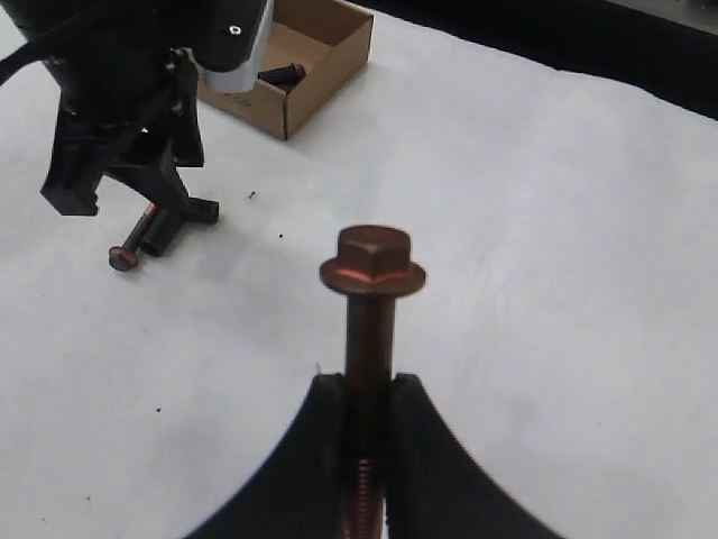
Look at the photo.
Relative to the camera, the held bolt at (373, 271) sits at a depth of 0.10 metres.
In the depth comparison of the surface at (259, 225) and the surface at (600, 32), the closer one is the surface at (259, 225).
The held bolt at (373, 271) and the surface at (405, 156) sit about 0.41 metres from each other.
In the depth comparison of the surface at (202, 482) and the surface at (665, 243), the closer one is the surface at (202, 482).
The distance between the camera and the surface at (405, 156) comes out to 0.49 metres.
Looking through the camera, the surface at (139, 42) is about 0.25 metres away.
The straight-line distance between the surface at (259, 225) and the surface at (665, 243) is 0.34 metres.
Between the surface at (139, 42) and the surface at (202, 482), the distance is 0.24 metres.
